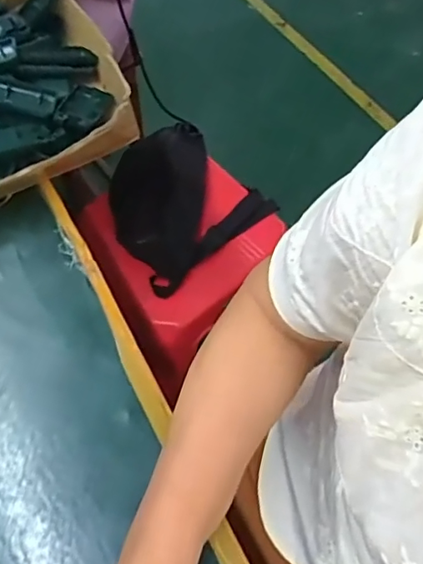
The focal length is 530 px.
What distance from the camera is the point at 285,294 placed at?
0.381 m

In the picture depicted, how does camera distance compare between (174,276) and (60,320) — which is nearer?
(60,320)

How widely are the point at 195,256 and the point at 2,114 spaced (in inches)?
14.60

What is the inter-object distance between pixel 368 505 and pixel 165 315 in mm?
474

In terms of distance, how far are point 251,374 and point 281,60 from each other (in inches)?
60.85

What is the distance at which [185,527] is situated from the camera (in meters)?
0.344

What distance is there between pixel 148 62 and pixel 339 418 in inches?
67.80

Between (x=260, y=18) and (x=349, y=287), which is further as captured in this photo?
(x=260, y=18)

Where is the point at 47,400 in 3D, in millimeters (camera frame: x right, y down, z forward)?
(-130, 92, 425)

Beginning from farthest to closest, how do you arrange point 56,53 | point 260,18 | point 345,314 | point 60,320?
point 260,18
point 56,53
point 60,320
point 345,314

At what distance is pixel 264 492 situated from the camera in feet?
1.707

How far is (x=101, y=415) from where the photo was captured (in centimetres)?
42.4

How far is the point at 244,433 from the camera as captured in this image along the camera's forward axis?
1.275ft

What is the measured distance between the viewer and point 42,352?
44.3cm

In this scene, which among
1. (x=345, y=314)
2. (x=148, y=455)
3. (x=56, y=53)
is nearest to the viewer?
(x=345, y=314)

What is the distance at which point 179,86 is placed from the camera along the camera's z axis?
1832mm

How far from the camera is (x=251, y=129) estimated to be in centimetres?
185.3

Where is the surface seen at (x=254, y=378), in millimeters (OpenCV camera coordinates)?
(31, 69, 402)

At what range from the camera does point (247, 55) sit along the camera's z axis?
1.751 metres

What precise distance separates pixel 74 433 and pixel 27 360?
0.234 ft

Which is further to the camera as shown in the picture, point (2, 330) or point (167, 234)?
point (167, 234)

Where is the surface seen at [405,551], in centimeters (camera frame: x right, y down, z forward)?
(9.9, 13.6, 29.8)

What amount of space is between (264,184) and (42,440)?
65.12 inches
